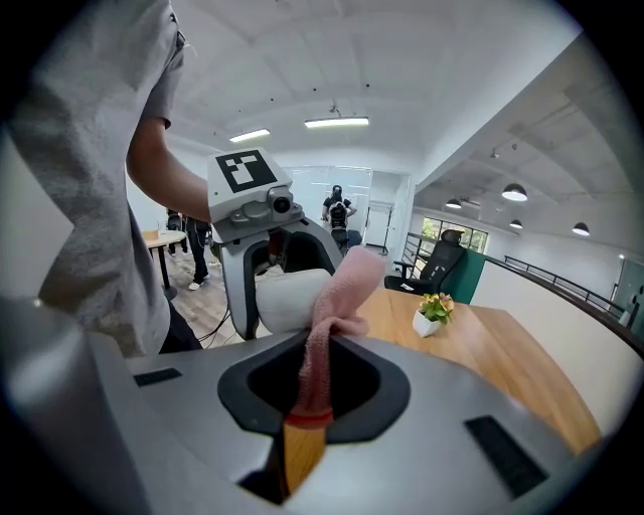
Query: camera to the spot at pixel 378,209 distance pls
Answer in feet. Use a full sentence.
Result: The spot at pixel 378,209 is at a depth of 15.7 ft.
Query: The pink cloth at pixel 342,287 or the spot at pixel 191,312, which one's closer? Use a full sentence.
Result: From the camera's viewpoint, the closer of the spot at pixel 191,312 and the pink cloth at pixel 342,287 is the pink cloth at pixel 342,287.
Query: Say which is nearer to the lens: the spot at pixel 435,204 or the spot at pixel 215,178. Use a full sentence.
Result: Weighing the spot at pixel 435,204 against the spot at pixel 215,178 for camera distance, the nearer is the spot at pixel 215,178.
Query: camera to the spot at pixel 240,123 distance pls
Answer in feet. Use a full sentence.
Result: Looking through the camera, the spot at pixel 240,123 is about 10.3 ft away.
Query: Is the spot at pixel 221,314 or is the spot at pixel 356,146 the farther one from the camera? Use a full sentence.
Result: When the spot at pixel 221,314 and the spot at pixel 356,146 are compared by camera distance, the farther is the spot at pixel 356,146.
